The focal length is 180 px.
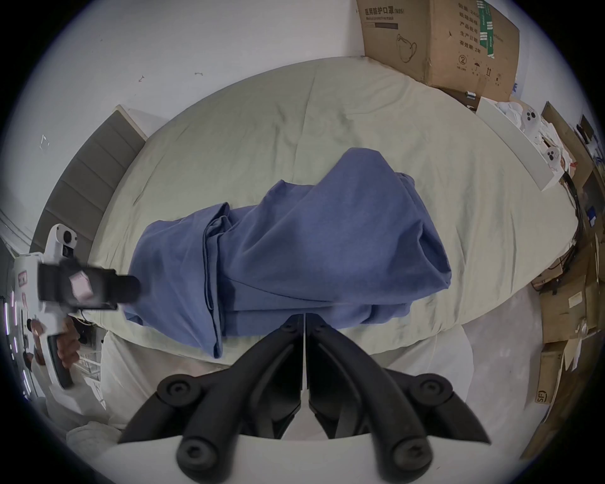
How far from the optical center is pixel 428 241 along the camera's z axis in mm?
131

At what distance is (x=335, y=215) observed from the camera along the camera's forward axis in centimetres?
15.6

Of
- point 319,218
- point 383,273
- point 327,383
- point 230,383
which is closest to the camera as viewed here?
point 230,383

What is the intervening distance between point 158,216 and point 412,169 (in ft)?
1.556

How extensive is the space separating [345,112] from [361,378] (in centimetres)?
40.0

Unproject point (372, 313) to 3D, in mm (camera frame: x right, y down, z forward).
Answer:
(63, 64, 145)

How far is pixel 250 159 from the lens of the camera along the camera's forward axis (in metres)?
0.285

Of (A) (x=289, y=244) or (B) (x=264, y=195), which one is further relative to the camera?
(B) (x=264, y=195)

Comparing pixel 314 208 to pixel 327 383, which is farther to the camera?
pixel 314 208

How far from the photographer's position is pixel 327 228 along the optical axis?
0.505ft

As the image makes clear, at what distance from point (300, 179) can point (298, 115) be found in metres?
0.199

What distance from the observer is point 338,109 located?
0.301 metres

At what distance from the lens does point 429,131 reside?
0.765ft

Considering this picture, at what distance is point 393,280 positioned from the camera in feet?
0.430

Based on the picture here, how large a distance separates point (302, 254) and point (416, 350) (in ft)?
0.509

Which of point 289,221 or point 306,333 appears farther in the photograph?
point 289,221

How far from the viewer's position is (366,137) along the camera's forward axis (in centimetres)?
24.8

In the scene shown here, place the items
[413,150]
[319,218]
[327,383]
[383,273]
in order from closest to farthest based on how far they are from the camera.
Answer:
[327,383] → [383,273] → [319,218] → [413,150]

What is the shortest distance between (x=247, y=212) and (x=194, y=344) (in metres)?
0.182

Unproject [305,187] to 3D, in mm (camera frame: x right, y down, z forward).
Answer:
(3, -67, 215)

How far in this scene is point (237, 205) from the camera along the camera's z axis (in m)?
0.245

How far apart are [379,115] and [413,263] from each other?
307mm

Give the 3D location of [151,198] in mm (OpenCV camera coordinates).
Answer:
(-385, -113, 342)
